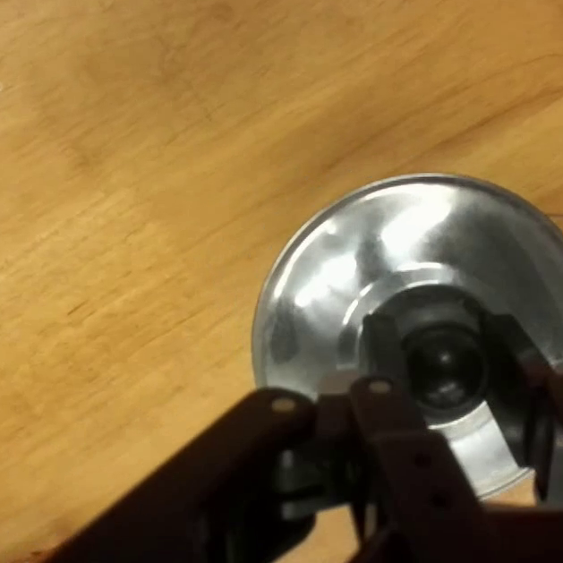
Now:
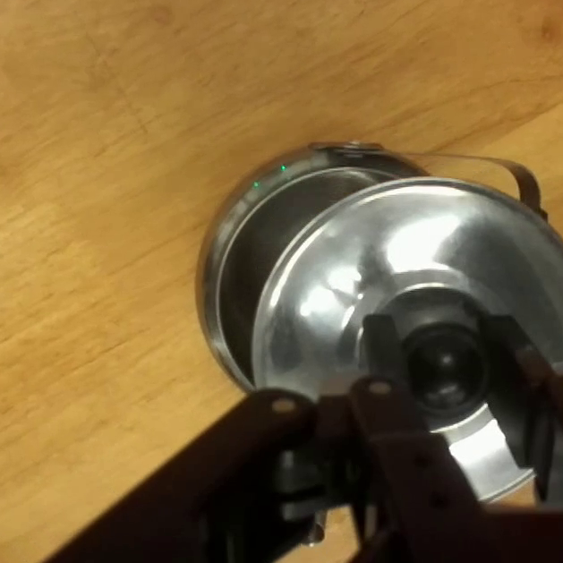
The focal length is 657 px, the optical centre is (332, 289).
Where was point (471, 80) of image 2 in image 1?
[510, 56]
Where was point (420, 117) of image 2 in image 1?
[463, 94]
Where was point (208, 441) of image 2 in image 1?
on the gripper
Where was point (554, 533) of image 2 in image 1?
on the gripper
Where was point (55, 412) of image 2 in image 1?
[136, 379]
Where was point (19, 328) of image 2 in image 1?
[102, 303]
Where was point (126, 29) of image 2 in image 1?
[191, 26]
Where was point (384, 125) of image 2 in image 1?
[429, 104]
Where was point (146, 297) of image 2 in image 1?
[215, 272]
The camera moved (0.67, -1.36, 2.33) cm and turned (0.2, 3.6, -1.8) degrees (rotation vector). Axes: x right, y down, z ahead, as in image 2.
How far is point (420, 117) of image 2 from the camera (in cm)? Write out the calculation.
Match in image 1: (463, 94)
Lens distortion: small
Without the rotation = (463, 94) rotated by (-0.2, -3.6, 1.8) degrees = (426, 102)
Parallax in y = 102 − 117 = -15 px
Pixels from centre = 102 − 289 = -187 px
Depth = (focal length × move down − pixels from centre × move ahead) / parallax = (657 × (-1.36) − (-187) × 2.33) / (-15) = (-893.52 − (-435.71)) / (-15) = -457.81 / (-15) = 30.5 cm
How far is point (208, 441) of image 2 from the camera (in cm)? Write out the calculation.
Match in image 1: it moves with the camera, so can't triangulate
Depth ≈ 10.8 cm
